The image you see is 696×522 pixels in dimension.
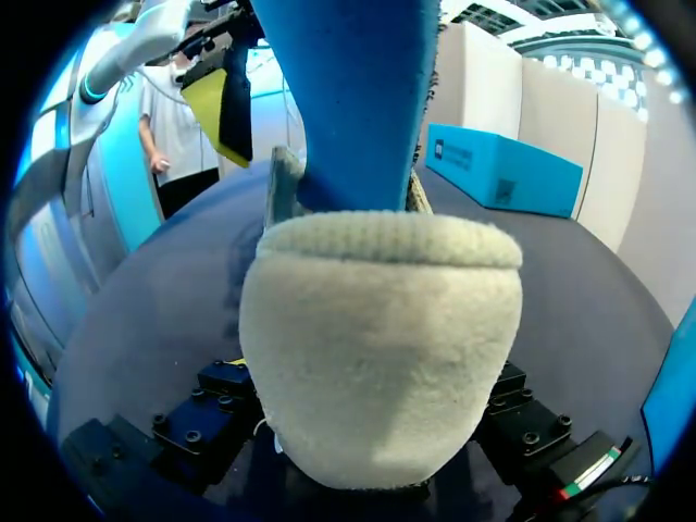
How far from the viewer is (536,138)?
4.398 feet

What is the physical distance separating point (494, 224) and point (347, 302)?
35.2 centimetres

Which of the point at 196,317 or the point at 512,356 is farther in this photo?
the point at 196,317

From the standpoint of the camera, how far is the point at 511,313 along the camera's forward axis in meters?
0.046

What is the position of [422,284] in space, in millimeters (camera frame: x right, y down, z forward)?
(12, 3, 44)

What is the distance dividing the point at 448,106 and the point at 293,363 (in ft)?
5.967

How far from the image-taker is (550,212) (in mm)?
379

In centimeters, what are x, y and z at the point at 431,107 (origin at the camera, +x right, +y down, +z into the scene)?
(50.2, -118.5, 133.6)

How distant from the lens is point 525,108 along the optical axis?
1.270 meters

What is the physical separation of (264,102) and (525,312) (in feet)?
6.616

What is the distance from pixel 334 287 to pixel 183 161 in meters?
1.226

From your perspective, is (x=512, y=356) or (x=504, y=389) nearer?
(x=504, y=389)

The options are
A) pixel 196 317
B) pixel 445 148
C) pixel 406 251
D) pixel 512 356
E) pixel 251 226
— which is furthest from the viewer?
pixel 445 148

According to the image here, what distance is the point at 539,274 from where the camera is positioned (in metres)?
0.214

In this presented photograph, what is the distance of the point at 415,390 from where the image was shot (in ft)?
0.149

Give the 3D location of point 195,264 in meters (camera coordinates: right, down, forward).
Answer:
(-0.201, -0.003, 0.221)

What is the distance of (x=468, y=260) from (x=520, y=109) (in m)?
2.354

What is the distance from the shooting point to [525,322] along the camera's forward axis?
15.9 cm

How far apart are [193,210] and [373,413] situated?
0.514 m

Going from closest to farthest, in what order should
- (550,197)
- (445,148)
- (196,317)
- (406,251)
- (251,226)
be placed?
(406,251) → (196,317) → (251,226) → (550,197) → (445,148)

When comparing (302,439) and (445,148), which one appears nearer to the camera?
(302,439)

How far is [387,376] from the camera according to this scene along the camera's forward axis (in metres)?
0.045

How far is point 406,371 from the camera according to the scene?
0.044m
